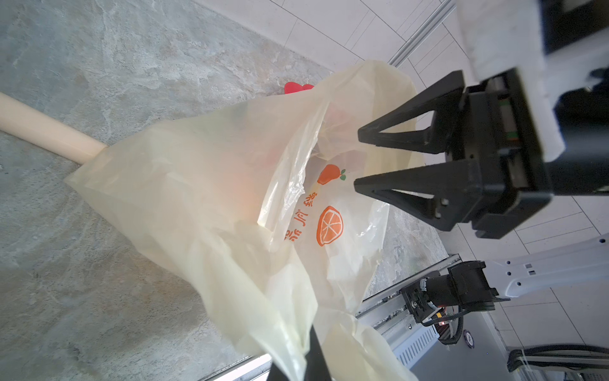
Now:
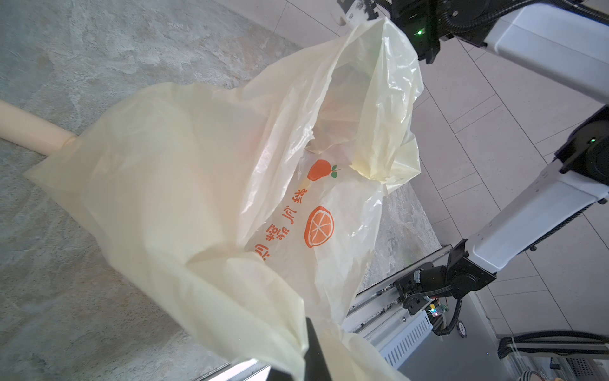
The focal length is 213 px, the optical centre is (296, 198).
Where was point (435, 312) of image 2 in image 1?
[441, 321]
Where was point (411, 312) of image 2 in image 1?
[417, 320]
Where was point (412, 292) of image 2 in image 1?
[418, 300]
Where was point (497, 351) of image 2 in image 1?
[506, 363]
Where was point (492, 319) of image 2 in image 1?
[501, 330]
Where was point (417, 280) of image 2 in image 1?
[423, 288]
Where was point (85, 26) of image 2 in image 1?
[116, 47]
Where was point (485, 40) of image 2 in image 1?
moved
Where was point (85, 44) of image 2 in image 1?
[115, 63]
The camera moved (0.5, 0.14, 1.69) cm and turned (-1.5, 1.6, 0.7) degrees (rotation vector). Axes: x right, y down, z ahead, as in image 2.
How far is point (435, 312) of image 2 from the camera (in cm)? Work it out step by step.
Same point in image 1: (441, 321)
Lens distortion: small, but non-square pixels can throw off triangulation
Estimated depth ≈ 52.5 cm
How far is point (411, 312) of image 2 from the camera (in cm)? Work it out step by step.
Same point in image 1: (417, 320)
Lens distortion: small, but non-square pixels can throw off triangulation
Estimated depth ≈ 46.4 cm
